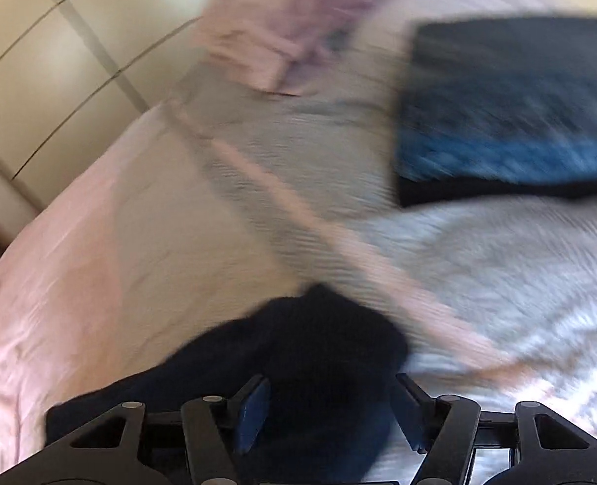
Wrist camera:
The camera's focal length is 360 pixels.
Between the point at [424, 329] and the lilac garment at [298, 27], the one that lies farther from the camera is the lilac garment at [298, 27].
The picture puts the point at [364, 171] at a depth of 0.365 m.
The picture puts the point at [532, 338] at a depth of 0.180 m.
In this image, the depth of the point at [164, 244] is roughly 0.468 m.
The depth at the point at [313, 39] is 0.502 m.
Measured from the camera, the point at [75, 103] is 1.654 m away.
